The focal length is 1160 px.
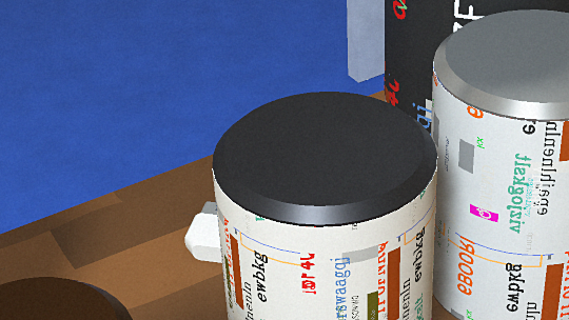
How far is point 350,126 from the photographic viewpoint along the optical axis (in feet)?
1.278

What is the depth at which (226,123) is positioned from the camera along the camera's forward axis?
1.853m

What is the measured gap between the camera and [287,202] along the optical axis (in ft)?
1.171

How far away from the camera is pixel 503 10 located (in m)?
0.460

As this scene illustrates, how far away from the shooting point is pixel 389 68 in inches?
20.25

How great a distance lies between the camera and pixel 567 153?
40.3 cm

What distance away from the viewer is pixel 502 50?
425 millimetres

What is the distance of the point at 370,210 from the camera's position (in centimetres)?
35.6

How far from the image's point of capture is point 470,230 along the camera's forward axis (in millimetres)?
434
